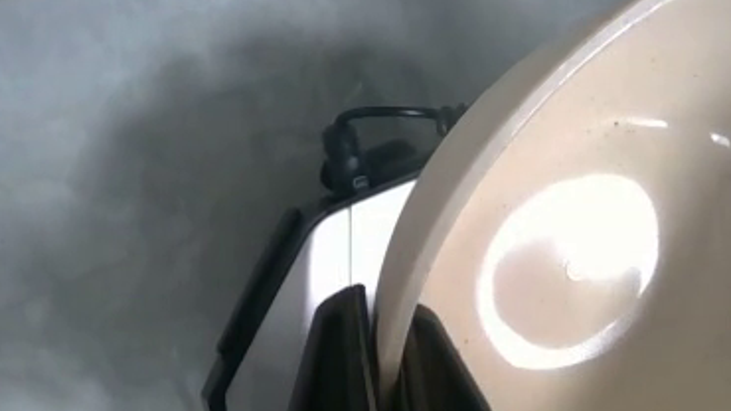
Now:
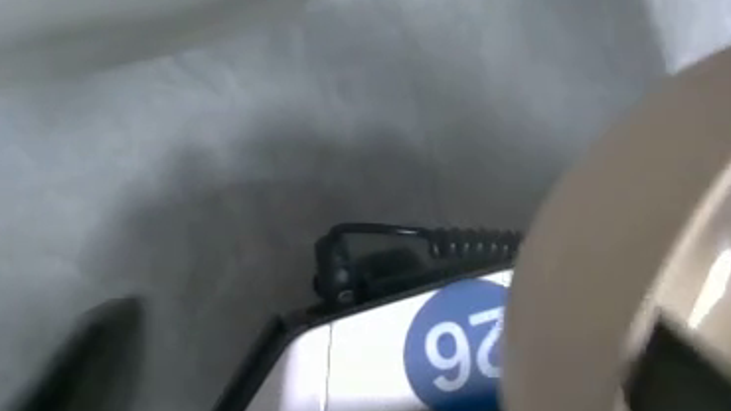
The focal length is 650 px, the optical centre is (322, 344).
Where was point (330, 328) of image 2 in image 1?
[349, 212]
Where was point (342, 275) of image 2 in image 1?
[353, 162]
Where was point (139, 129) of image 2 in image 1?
[119, 37]
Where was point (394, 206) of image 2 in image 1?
[383, 102]
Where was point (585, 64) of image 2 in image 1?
out of view
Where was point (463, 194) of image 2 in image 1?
[450, 85]
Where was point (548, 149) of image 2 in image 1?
[531, 32]
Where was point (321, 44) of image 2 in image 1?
out of view
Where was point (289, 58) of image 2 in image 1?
out of view
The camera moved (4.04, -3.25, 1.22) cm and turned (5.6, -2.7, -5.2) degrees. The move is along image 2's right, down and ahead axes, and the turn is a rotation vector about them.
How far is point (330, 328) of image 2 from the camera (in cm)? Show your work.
Same point in image 1: (349, 212)
Lens distortion: small
Without the rotation = (349, 212) rotated by (-5.6, 2.7, 5.2) degrees = (388, 281)
Shift in x = 388 - 330 = 58 px
Pixels from centre = 388 - 322 = 66 px
Depth = (focal length · move right - pixels from centre · move ahead) / shift = (650 · 4.04 - 66 · 1.22) / 58 = (2626 - 80.52) / 58 = 2545.48 / 58 = 43.9 cm
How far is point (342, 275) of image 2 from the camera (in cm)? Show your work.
Same point in image 1: (353, 162)
Lens distortion: small
Without the rotation = (353, 162) rotated by (-5.6, 2.7, 5.2) degrees = (396, 233)
Shift in x = 396 - 342 = 54 px
Pixels from centre = 396 - 322 = 74 px
Depth = (focal length · move right - pixels from centre · move ahead) / shift = (650 · 4.04 - 74 · 1.22) / 54 = (2626 - 90.28) / 54 = 2535.72 / 54 = 47.0 cm
